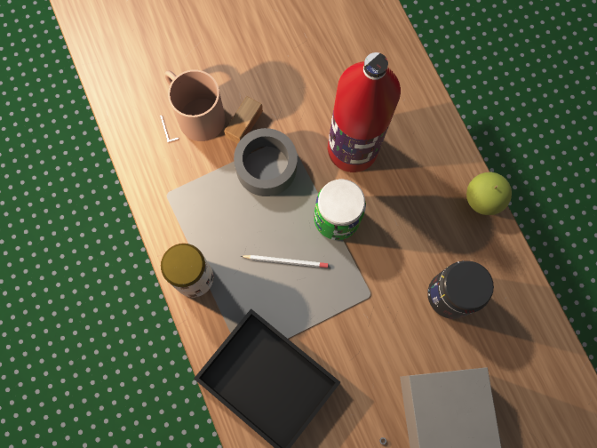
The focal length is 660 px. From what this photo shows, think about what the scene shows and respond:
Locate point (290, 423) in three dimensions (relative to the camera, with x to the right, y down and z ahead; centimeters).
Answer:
(-1.3, 31.1, 103.6)

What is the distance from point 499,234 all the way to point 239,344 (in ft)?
1.538

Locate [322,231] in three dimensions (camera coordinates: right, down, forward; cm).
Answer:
(3.8, 1.2, 108.8)

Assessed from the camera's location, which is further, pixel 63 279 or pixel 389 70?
pixel 63 279

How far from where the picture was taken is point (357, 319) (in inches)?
42.56

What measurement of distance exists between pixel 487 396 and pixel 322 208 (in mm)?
365

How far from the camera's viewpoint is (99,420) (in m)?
1.915

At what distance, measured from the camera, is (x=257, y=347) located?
1062 millimetres

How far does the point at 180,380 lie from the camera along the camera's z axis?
6.382 ft

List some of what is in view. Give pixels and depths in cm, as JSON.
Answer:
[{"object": "mug", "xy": [195, 100], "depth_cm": 116.2}, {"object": "block", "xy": [243, 119], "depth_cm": 112.4}, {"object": "bottle", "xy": [362, 113], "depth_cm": 90.8}, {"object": "tray", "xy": [266, 380], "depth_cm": 105.0}]

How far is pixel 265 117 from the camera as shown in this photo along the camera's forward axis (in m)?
1.161

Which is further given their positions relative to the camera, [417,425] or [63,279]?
[63,279]

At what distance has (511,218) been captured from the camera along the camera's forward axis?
1.125 m

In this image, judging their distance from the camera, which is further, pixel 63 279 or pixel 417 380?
pixel 63 279

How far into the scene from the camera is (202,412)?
1.925m

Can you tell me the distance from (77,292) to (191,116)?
114.3 cm

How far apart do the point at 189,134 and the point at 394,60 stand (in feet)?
1.278

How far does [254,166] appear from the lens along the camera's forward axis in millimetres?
1137
